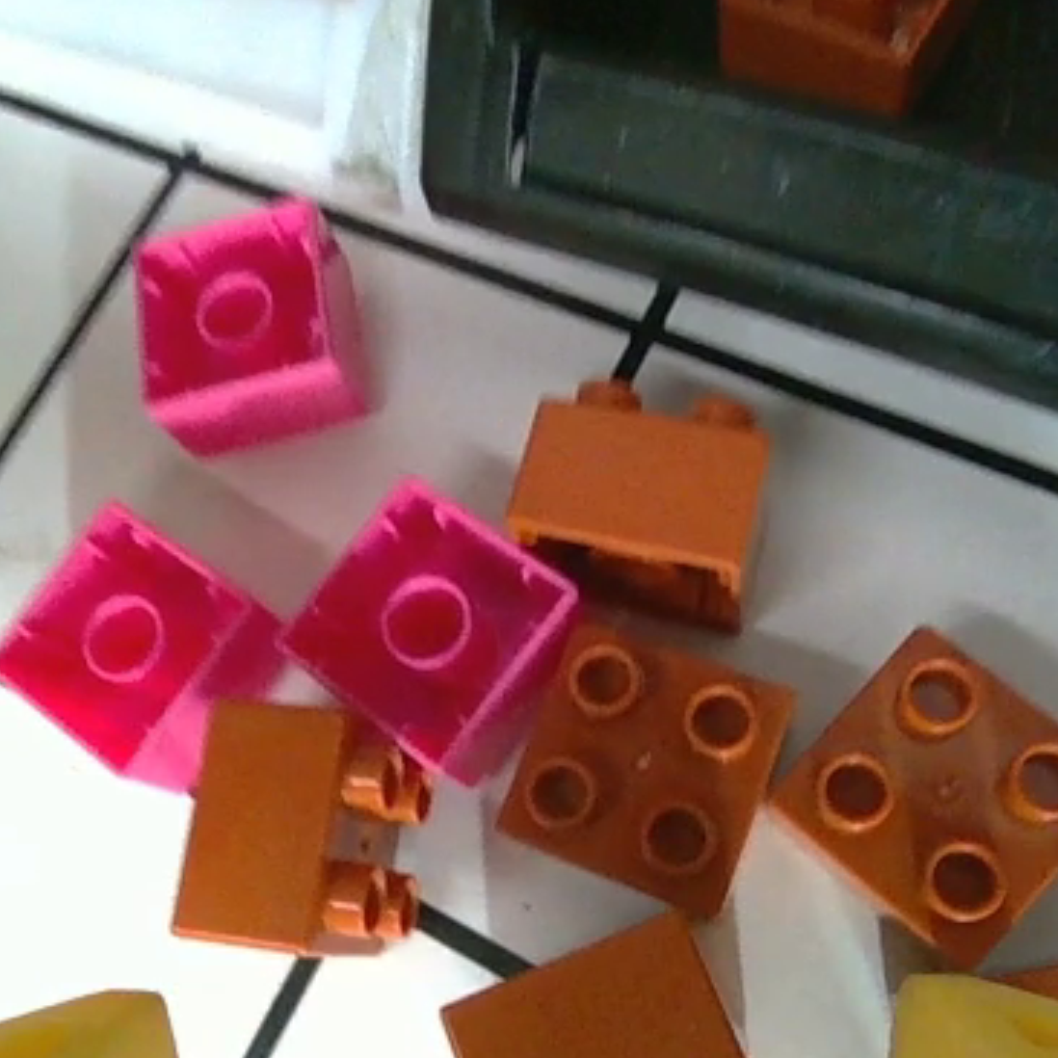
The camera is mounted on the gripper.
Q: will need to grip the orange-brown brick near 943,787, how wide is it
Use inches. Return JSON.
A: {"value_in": 1.2}
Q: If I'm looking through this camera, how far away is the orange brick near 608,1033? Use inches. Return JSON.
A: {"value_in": 5.2}
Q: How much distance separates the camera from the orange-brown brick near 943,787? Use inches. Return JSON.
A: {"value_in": 5.6}
